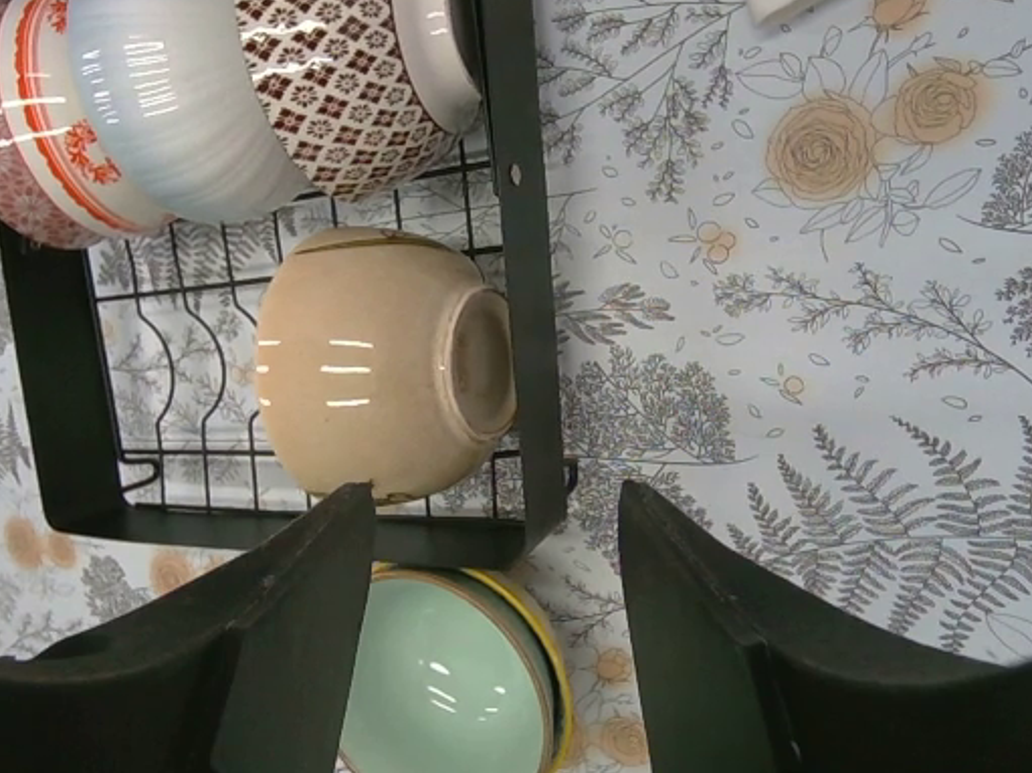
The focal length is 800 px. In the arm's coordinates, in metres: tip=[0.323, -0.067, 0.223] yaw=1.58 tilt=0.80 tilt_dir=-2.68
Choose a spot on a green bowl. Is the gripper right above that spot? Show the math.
Green bowl: at (449, 723)
Going straight down, the gripper lands at: (704, 368)
Offset right in the image ≈ -0.110 m
Offset up in the image ≈ -0.178 m
Image right, in the arm's axes = (cos(yaw), sin(yaw)) = (cos(1.58), sin(1.58)) = (-0.009, 1.000)
Image up, in the arm's axes = (-sin(yaw), cos(yaw)) = (-1.000, -0.009)
Move = offset right · image right + offset up · image up = -0.110 · (-0.009, 1.000) + (-0.178) · (-1.000, -0.009) = (0.179, -0.108) m
Goal = tip + move = (0.323, -0.067) + (0.179, -0.108) = (0.502, -0.175) m
Distance to move = √(0.179² + (-0.108)²) = 0.209 m
Lined up (within 0.02 m)? 0.209 ≥ 0.02, so no
